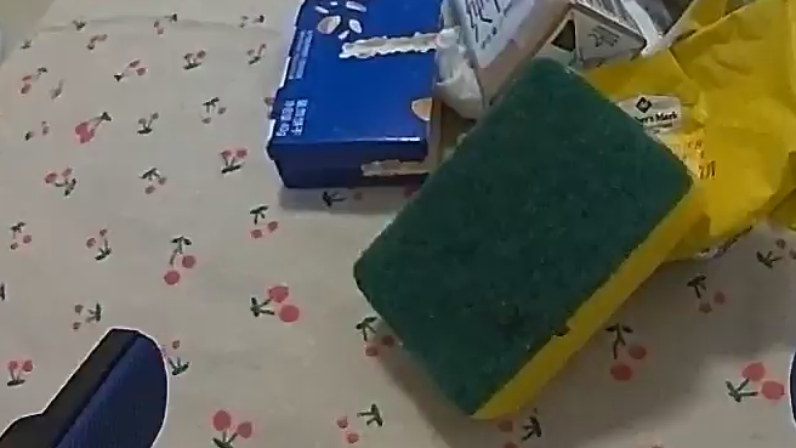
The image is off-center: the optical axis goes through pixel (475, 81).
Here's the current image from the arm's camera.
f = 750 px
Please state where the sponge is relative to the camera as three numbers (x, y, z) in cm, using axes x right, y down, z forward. (1.8, 2.2, 18.8)
